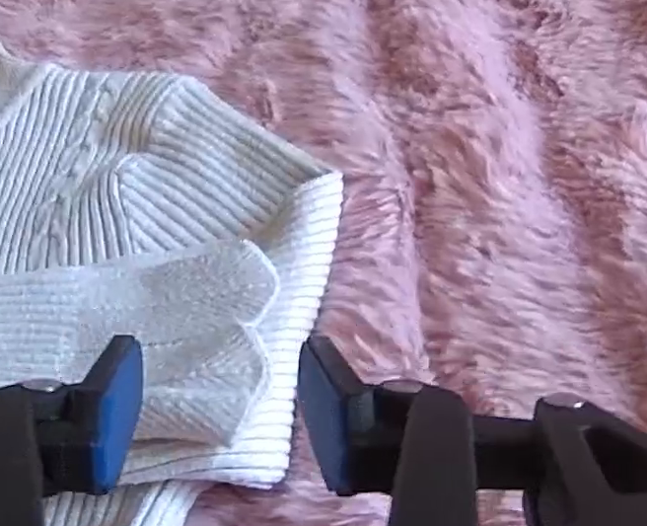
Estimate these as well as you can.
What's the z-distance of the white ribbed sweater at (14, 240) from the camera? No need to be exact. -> 28cm
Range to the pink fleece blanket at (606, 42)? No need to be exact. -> 31cm
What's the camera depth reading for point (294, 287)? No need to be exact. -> 24cm
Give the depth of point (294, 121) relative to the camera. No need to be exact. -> 30cm
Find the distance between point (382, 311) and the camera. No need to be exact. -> 24cm
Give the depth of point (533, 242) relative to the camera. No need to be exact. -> 25cm
